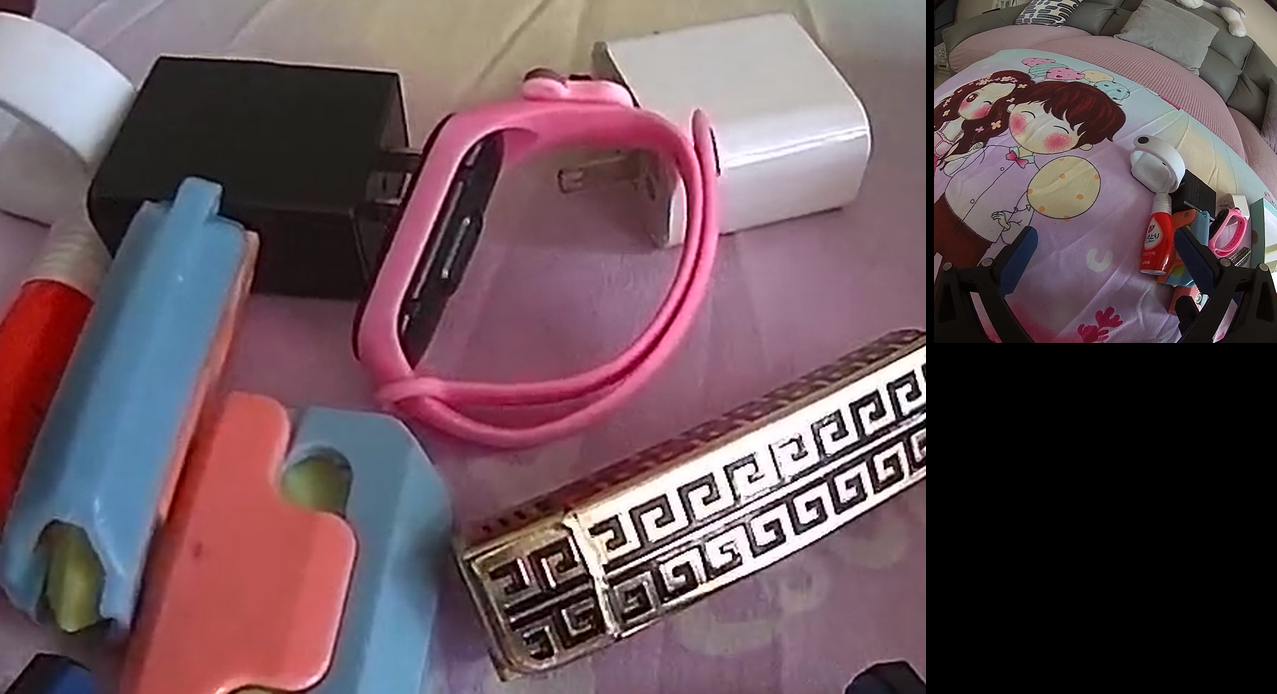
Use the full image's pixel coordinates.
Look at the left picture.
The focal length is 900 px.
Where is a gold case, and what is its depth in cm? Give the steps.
Pixel: (718, 498)
Edge pixels: (686, 434), (753, 577)
Apparent size = √((753 − 686)² + (577 − 434)²) = 158 px
True size ≈ 2.2 cm
Distance from the camera = focal length × true size ÷ apparent size = 900 × 2.2 ÷ 158 = 12.5 cm
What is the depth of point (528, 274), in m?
0.162
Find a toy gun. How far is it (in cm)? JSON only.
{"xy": [243, 541], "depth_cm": 12.2}
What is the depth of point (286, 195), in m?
0.146
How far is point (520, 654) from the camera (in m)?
0.116
